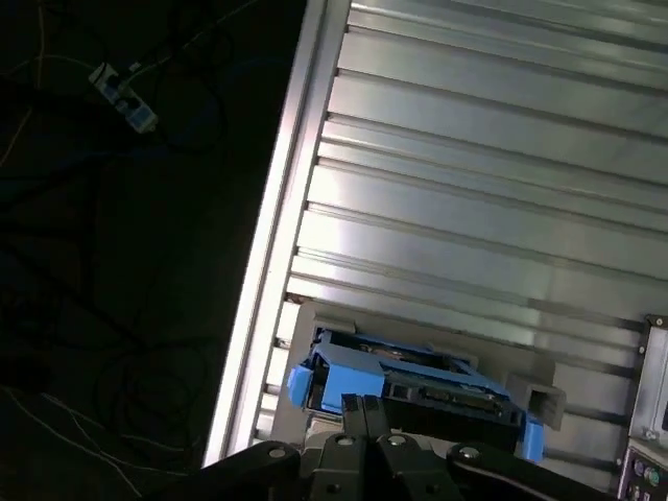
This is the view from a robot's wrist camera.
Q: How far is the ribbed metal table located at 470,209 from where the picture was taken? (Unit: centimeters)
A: It's roughly 35.1 centimeters from the lens.
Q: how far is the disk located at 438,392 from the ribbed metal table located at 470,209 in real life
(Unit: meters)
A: Estimated: 0.199 meters.
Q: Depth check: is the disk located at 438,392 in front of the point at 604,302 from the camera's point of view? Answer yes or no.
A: yes
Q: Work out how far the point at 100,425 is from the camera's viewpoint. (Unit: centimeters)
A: Roughly 119.5 centimeters from the viewpoint.
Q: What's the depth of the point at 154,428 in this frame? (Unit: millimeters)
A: Close to 1191 millimeters.
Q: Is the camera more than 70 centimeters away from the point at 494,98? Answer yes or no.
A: no
